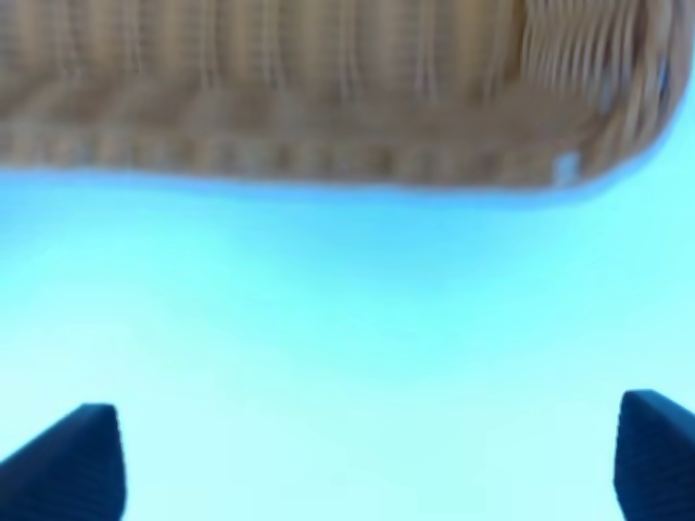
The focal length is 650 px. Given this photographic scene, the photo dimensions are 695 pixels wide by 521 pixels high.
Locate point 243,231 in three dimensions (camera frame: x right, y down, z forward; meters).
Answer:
(-0.039, -0.013, 0.251)

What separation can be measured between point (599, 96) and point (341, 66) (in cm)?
9.0

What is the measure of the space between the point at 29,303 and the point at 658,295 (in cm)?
23.9

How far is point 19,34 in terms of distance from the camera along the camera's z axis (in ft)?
0.783

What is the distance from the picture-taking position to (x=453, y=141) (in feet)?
0.637

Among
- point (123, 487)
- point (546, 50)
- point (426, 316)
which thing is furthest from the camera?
point (426, 316)

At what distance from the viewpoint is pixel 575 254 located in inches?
9.69

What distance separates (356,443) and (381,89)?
135mm

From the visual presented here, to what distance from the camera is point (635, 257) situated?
9.66 inches

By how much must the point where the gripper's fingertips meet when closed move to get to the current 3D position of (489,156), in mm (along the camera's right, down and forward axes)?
(36, -61, 66)

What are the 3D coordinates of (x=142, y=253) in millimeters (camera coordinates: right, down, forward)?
(-78, -5, 253)

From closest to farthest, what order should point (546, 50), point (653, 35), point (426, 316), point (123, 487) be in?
point (123, 487), point (653, 35), point (546, 50), point (426, 316)

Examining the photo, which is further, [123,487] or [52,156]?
[52,156]

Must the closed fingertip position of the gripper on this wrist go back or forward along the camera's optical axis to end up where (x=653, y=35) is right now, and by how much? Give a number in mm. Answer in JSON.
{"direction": "forward", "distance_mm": 56}

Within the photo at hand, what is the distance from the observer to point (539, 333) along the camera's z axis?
249mm

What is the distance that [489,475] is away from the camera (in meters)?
0.255

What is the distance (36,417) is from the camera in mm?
261

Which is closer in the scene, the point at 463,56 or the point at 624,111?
the point at 624,111

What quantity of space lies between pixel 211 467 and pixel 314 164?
13.7 cm

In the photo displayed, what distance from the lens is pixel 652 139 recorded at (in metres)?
0.178

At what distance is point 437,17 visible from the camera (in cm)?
23.1

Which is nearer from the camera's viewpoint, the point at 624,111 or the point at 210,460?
the point at 624,111

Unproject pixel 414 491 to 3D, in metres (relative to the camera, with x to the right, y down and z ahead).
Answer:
(0.027, 0.088, 0.257)

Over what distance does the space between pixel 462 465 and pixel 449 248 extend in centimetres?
8.5

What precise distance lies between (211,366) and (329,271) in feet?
0.195

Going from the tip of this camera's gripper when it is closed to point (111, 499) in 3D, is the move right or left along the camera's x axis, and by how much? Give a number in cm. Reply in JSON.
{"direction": "left", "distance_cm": 4.5}

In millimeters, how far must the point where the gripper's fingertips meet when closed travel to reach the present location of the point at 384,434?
141
